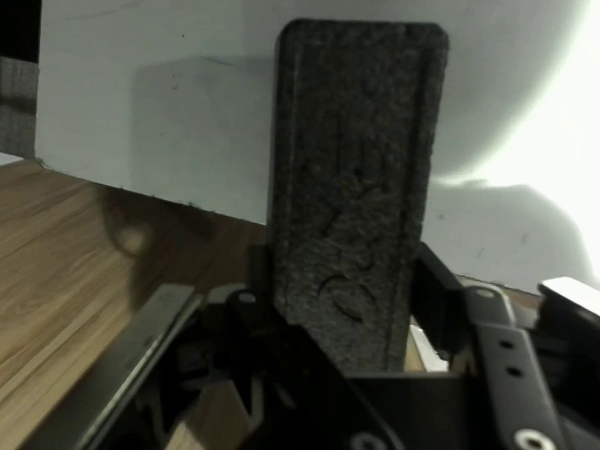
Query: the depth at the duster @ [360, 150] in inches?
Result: I'd estimate 6.0 inches.
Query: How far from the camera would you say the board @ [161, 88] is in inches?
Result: It's 8.6 inches away.
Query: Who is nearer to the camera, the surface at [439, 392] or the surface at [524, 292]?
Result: The surface at [439, 392] is in front.
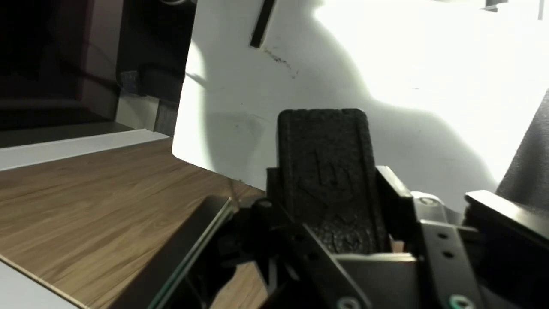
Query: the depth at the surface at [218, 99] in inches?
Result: I'd estimate 13.0 inches.
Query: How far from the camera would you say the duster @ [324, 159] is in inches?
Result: It's 6.4 inches away.
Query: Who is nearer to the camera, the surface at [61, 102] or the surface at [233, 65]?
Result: The surface at [233, 65] is in front.
